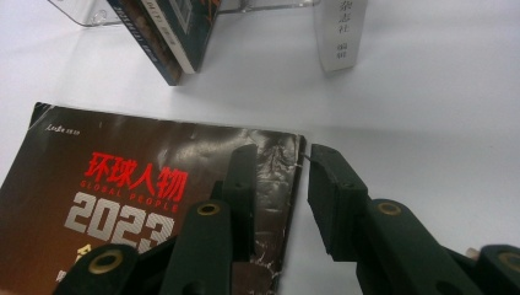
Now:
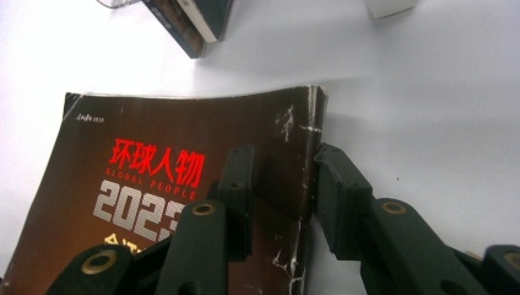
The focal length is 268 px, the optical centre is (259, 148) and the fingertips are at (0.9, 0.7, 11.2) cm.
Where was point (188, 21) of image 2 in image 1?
[171, 55]
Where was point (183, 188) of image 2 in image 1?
[165, 201]
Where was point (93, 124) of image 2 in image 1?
[66, 136]
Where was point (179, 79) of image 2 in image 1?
[156, 103]
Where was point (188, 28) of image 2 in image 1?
[170, 61]
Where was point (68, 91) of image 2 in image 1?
[38, 101]
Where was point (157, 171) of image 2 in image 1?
[137, 185]
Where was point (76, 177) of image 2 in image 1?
[45, 190]
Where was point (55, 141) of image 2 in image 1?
[19, 150]
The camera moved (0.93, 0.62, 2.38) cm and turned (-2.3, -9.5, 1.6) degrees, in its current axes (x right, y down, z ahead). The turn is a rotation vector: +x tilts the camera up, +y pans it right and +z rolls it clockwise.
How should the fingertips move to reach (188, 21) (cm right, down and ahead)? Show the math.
Same point in image 1: (171, 55)
Lens distortion: small
With the camera's turn undone = (171, 55) rotated by (2.3, 9.5, -1.6) degrees = (215, 49)
Parallax in y = 49 - 21 = 28 px
Pixels from centre = 49 - 148 = -99 px
Depth = (focal length * move down - pixels from centre * move ahead) / parallax = (268 * 0.62 - (-99) * 2.38) / 28 = (166.16 - (-235.62)) / 28 = 401.78 / 28 = 14.3 cm
Right of the camera = (x - centre x) * depth / focal length = (188 - 259) * 14.3 / 268 = -3.8 cm
Down from the camera = (y - centre y) * depth / focal length = (21 - 148) * 14.3 / 268 = -6.8 cm
From the fingertips = (right, down, depth) - fingertips = (-3.8, -6.8, 14.3) - (0.9, 0.7, 11.2) = (-4.7, -7.5, 3.1) cm
Is that point where the fingertips would close? no
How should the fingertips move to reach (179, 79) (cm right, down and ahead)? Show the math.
Same point in image 1: (156, 103)
Lens distortion: small
With the camera's turn undone = (156, 103) rotated by (2.3, 9.5, -1.6) degrees = (203, 96)
Parallax in x = 203 - 179 = 24 px
Pixels from centre = 203 - 259 = -56 px
Depth = (focal length * move right - pixels from centre * move ahead) / parallax = (268 * 0.93 - (-56) * 2.38) / 24 = (249.24 - (-133.28)) / 24 = 382.52 / 24 = 15.9 cm
Right of the camera = (x - centre x) * depth / focal length = (179 - 259) * 15.9 / 268 = -4.7 cm
Down from the camera = (y - centre y) * depth / focal length = (79 - 148) * 15.9 / 268 = -4.1 cm
From the fingertips = (right, down, depth) - fingertips = (-4.7, -4.1, 15.9) - (0.9, 0.7, 11.2) = (-5.6, -4.8, 4.7) cm
Is that point where the fingertips would close? no
